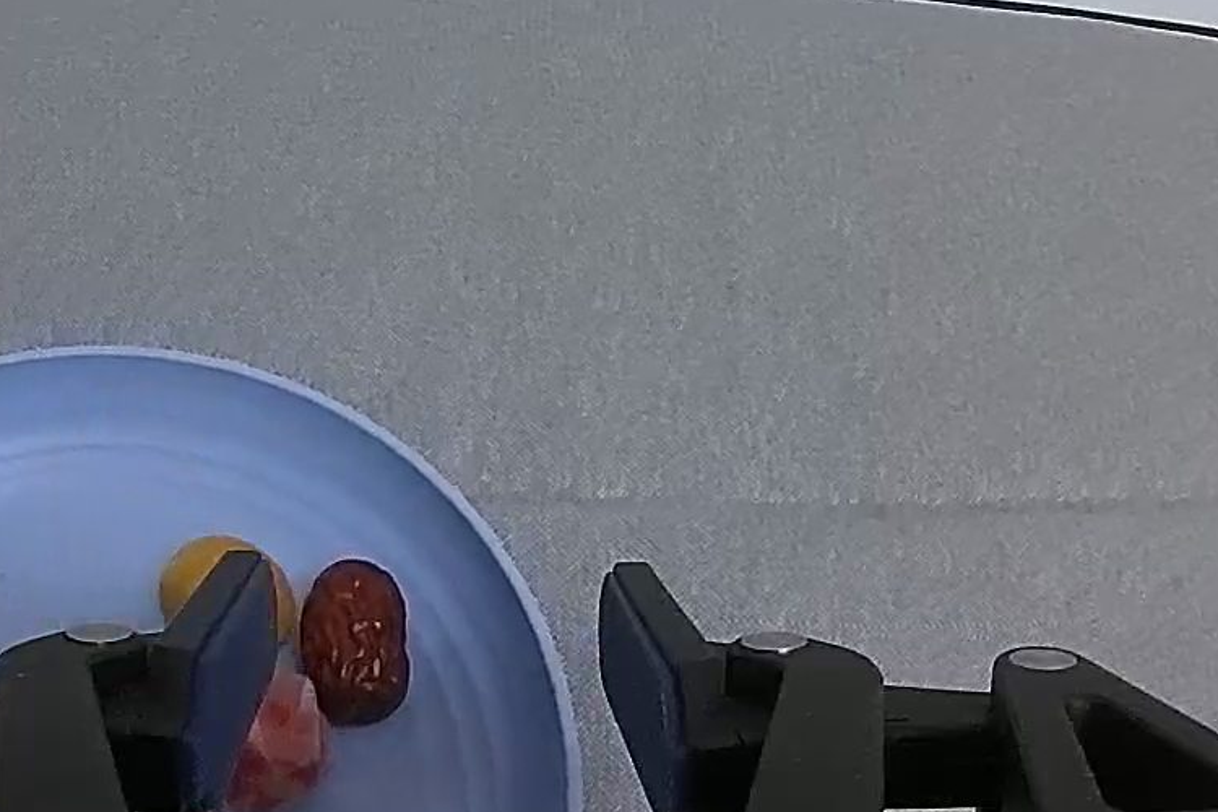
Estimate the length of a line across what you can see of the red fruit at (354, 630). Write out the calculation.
Real size ≈ 3.4 cm
Opposite edges: (354, 559), (354, 725)
Size in the image = 725 - 559 = 166 px
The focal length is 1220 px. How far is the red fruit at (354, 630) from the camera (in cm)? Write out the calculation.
Distance = focal length · real size / size in the image = 1220 · 3.4 / 166 = 25.0 cm
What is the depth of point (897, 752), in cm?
8.6
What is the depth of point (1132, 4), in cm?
40.3
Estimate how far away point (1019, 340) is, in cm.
30.0
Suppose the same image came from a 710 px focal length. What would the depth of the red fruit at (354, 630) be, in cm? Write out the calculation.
Distance = focal length · real size / size in the image = 710 · 3.4 / 166 = 14.5 cm
